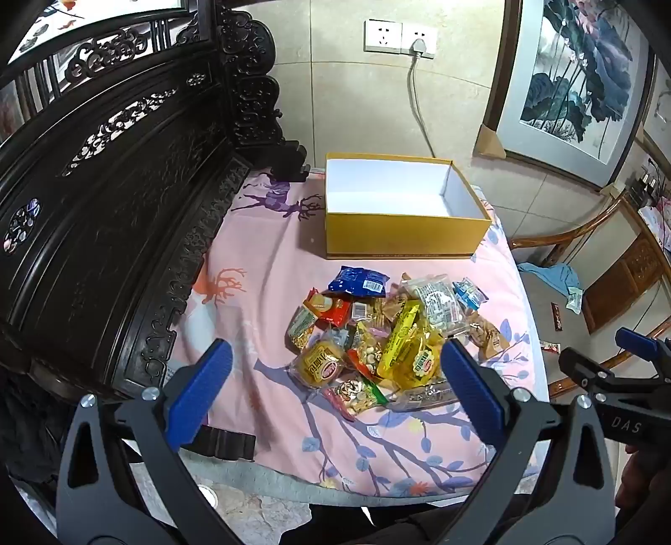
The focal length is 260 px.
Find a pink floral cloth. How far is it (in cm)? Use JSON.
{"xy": [260, 302], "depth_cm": 45.6}
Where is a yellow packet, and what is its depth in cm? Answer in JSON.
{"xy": [405, 348], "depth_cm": 36.8}
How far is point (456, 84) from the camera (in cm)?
48.5
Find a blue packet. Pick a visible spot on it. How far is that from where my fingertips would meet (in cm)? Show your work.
Where the fingertips would meet: pixel (334, 334), depth: about 13.1 cm
Blue packet: pixel (359, 281), depth: about 41.2 cm
Ahead = object depth - fingertip depth = 41.2 - 13.1 = 28.1 cm
Right of the fingertips: about 4.0 cm
Down from the fingertips: about -1.2 cm
Straight-line distance = sqrt(ahead^2 + right^2 + down^2) = sqrt(28.1^2 + 4.0^2 + (-1.2)^2) = 28.4 cm
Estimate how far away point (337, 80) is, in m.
0.526
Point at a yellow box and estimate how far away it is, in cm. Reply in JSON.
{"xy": [403, 235], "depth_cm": 46.5}
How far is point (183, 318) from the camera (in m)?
0.419
